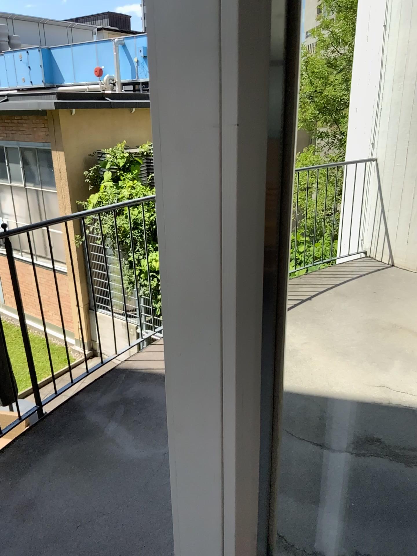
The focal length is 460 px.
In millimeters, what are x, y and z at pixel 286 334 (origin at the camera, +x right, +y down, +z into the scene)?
(248, 197, 1458)

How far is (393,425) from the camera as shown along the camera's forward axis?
92.4 inches

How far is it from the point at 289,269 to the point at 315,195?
0.73 feet

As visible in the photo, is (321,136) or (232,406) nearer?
(232,406)

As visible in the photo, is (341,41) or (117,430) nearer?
(341,41)

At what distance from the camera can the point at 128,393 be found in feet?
8.75

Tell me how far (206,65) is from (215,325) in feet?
0.63

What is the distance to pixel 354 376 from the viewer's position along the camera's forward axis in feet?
3.89

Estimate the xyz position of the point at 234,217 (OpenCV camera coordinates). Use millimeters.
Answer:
(19, -39, 334)

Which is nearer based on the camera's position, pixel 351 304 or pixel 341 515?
pixel 351 304

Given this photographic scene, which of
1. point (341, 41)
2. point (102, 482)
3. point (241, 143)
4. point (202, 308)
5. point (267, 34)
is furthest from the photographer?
point (102, 482)

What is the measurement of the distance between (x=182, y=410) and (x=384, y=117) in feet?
2.95

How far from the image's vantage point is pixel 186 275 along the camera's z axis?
376 millimetres

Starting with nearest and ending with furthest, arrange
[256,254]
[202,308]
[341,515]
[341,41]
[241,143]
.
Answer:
[241,143] → [256,254] → [202,308] → [341,41] → [341,515]

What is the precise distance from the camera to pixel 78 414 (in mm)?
2494

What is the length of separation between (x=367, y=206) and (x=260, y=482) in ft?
2.81

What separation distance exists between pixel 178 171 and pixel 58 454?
218cm

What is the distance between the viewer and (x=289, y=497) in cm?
165

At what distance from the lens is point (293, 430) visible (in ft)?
5.10

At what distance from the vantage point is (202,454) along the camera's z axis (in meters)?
0.44

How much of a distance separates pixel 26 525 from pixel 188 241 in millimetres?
1928

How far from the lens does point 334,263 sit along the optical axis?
1.26 meters

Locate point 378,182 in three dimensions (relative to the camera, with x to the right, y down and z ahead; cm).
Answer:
(41, -21, 111)
